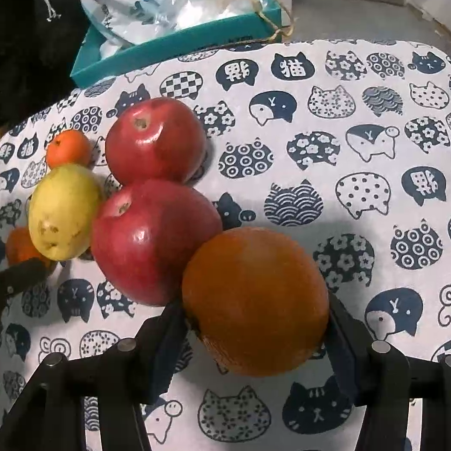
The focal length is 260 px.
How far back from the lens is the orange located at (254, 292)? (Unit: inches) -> 3.2
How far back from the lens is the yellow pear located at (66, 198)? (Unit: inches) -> 5.6
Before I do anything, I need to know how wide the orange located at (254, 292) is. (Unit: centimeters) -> 5.0
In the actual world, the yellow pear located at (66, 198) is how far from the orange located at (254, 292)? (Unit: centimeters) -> 14.3
